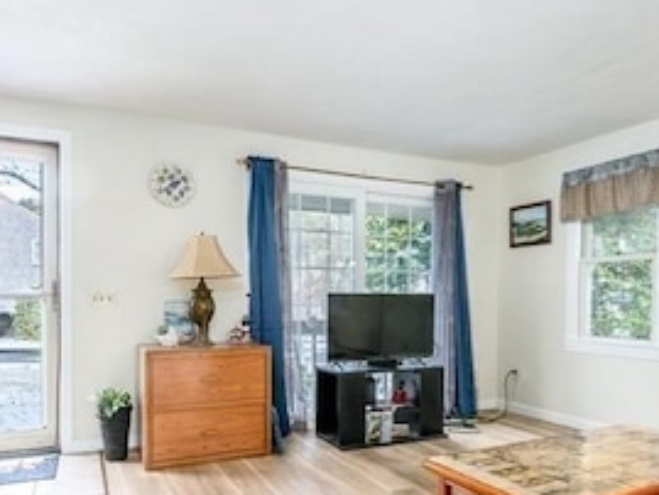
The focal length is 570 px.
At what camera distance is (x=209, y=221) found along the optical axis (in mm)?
4284

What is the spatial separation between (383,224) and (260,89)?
1785 millimetres

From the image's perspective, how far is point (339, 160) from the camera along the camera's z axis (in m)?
4.76

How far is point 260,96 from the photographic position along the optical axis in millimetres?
3708

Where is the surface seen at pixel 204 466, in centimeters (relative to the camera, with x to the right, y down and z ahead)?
(-78, 140, 346)

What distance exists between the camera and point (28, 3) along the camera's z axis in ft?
8.76

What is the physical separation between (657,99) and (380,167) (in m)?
2.11

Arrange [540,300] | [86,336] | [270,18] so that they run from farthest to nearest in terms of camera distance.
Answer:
[540,300]
[86,336]
[270,18]

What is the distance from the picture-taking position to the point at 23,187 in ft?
13.1

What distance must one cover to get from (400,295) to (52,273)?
2492 mm

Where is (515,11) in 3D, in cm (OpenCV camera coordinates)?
(83, -101, 259)

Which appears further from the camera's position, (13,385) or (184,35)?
(13,385)

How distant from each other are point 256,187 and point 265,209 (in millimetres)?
176

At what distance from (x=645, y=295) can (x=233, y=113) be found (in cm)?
320

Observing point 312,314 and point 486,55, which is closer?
point 486,55

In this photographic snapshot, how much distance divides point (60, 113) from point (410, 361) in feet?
9.99

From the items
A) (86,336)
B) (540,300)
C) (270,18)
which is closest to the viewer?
(270,18)

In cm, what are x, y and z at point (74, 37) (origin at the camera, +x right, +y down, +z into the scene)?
(-122, -98, 298)

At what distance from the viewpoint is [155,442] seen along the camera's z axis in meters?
3.42

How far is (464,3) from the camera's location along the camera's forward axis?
2542mm

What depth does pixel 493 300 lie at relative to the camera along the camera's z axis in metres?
5.33

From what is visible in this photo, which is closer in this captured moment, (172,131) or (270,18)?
(270,18)

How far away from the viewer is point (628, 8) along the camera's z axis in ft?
8.33
